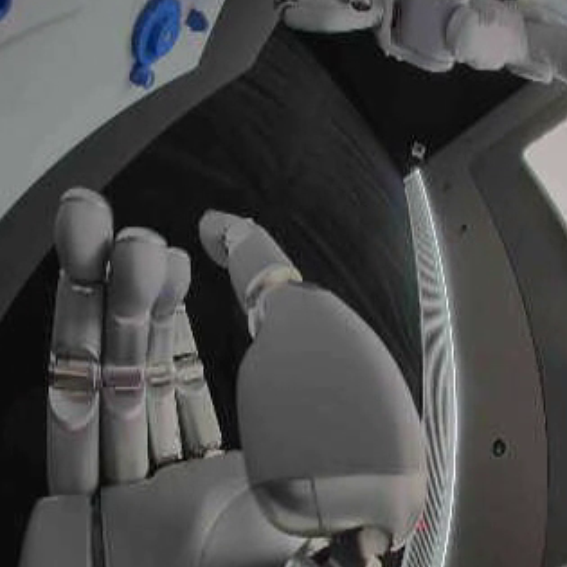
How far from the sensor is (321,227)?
119.9 cm

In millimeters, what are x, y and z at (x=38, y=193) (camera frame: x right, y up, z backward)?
(-209, 74, -135)

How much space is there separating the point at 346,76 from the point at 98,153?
2.654 meters

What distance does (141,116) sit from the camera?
249mm

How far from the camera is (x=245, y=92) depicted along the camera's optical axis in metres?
1.209

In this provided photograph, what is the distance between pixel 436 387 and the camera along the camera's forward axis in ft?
4.639

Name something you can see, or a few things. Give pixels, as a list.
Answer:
- blue disc (152,22)

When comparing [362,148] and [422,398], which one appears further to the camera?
[362,148]

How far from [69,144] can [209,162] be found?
818 millimetres

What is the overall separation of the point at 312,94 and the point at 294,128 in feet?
1.914

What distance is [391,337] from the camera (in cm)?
135.6

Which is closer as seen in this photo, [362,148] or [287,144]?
[287,144]

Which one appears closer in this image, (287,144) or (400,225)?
(287,144)

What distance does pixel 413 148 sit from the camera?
7.331ft

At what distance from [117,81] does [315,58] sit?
2.625 m

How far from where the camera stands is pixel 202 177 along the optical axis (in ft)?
2.815

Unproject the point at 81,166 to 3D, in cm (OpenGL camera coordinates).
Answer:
(-20.3, 10.7, -18.3)

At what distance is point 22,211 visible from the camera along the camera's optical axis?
122 millimetres
